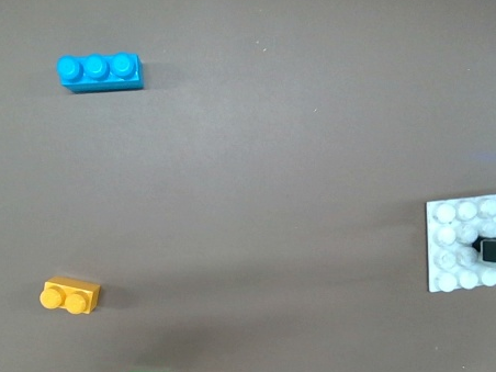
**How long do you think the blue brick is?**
Physically, the blue brick is about 96 mm in length.

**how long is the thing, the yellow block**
The physical length of the yellow block comes to roughly 68 mm.

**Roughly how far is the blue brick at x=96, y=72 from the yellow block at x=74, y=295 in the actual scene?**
A straight line from the blue brick at x=96, y=72 to the yellow block at x=74, y=295 would be 273 mm long.

